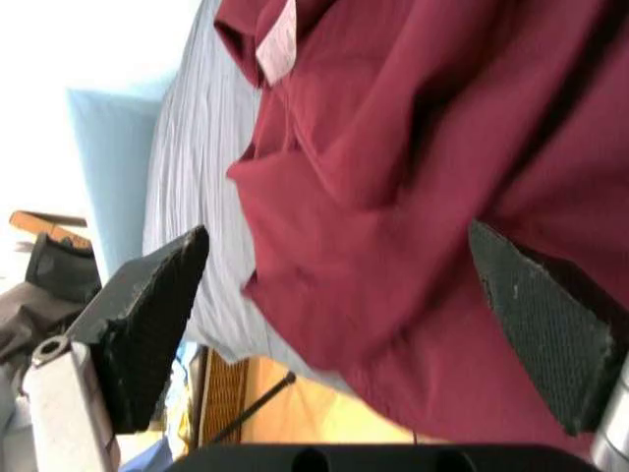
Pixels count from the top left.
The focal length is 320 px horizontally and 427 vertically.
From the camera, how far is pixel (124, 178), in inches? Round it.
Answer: 46 inches.
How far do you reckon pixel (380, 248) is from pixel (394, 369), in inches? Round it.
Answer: 2 inches.
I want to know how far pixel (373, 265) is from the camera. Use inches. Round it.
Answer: 7 inches.
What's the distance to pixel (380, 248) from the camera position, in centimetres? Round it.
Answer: 18 centimetres.
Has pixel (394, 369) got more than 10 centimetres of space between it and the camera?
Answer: Yes.
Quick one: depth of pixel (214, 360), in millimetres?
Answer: 1315 millimetres.
